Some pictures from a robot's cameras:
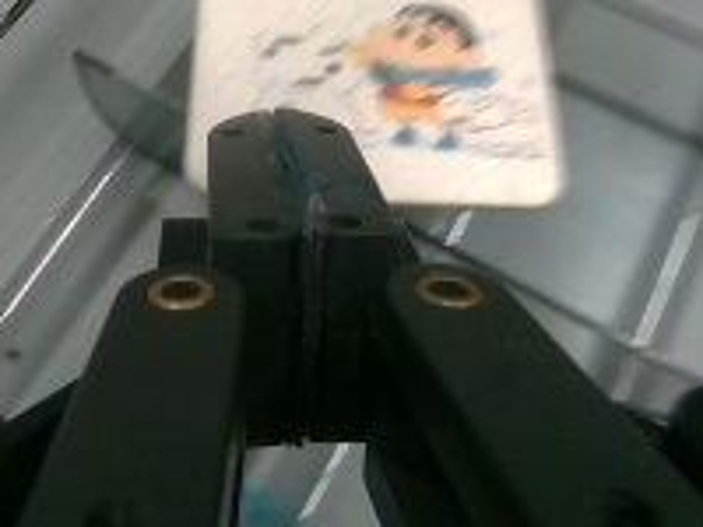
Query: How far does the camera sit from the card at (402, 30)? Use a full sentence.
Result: The z-distance from the camera to the card at (402, 30) is 12.8 centimetres.
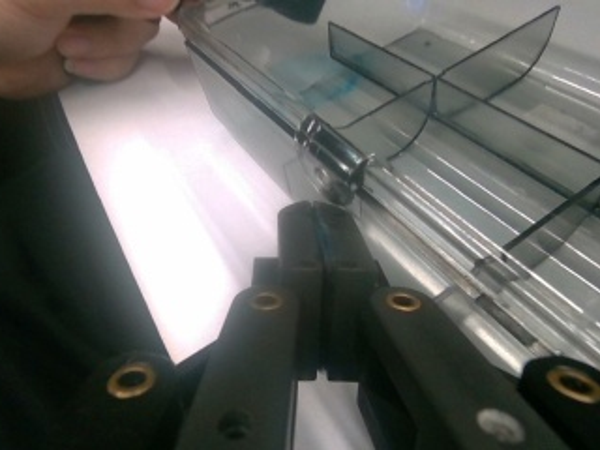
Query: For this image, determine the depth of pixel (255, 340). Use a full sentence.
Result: Pixel (255, 340) appears at a camera distance of 6.1 centimetres.
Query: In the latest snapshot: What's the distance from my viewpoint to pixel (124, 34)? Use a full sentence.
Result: The depth of pixel (124, 34) is 19.8 centimetres.
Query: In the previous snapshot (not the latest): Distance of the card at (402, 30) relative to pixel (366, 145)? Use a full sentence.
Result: Pixel (366, 145) and the card at (402, 30) are 2.3 centimetres apart.
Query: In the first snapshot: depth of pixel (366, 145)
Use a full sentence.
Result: From the lens, pixel (366, 145) is about 12.0 centimetres away.
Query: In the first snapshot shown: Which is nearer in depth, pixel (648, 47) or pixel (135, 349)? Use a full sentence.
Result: Between pixel (648, 47) and pixel (135, 349), the one more in the foreground is pixel (135, 349).
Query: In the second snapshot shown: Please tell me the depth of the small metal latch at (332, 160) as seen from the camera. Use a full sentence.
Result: The depth of the small metal latch at (332, 160) is 8.8 centimetres.
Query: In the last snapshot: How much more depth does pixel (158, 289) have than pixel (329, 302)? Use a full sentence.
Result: Measured from the camera, pixel (158, 289) sits behind pixel (329, 302) by 5.7 centimetres.
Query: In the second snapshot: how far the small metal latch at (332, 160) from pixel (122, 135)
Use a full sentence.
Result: A straight line from the small metal latch at (332, 160) to pixel (122, 135) would be 14.0 centimetres long.
